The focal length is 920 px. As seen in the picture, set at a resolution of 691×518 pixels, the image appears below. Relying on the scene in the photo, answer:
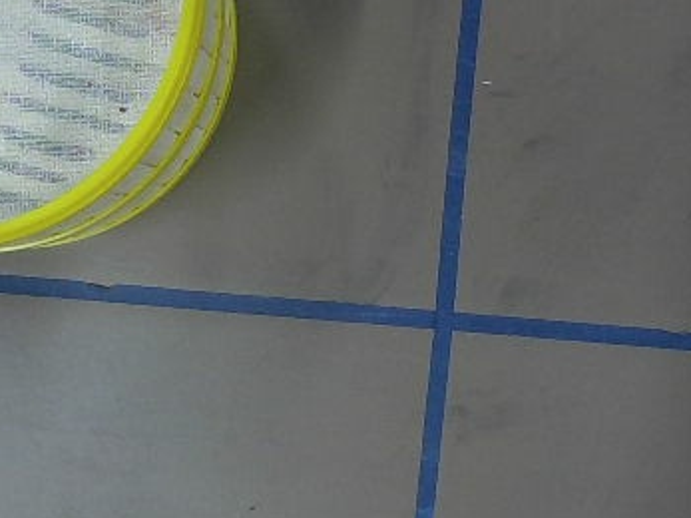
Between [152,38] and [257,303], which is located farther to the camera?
[257,303]

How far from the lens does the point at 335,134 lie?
481mm

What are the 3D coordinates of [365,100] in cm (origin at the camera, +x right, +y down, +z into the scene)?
(1.0, -8.2, 48.0)

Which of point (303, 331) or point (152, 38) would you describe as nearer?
point (152, 38)

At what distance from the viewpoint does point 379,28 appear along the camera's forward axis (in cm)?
47.9

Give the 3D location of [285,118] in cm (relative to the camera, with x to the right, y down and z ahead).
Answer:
(-3.1, -7.3, 48.1)

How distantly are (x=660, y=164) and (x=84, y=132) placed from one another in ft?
0.940

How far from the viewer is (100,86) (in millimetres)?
396

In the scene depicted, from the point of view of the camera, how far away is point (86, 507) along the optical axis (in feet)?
1.608

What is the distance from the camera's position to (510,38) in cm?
47.8

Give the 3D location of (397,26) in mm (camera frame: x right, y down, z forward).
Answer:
(27, -119, 479)

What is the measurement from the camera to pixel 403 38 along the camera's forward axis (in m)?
0.479

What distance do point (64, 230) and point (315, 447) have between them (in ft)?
0.581

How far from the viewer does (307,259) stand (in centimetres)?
48.4

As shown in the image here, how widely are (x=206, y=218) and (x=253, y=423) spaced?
111 millimetres

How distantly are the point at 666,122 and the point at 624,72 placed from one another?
34mm

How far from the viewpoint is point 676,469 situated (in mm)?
483

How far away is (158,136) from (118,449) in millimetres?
195

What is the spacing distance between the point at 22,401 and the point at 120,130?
0.581 feet

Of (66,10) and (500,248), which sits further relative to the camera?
(500,248)

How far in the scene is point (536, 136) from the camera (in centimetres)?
47.9
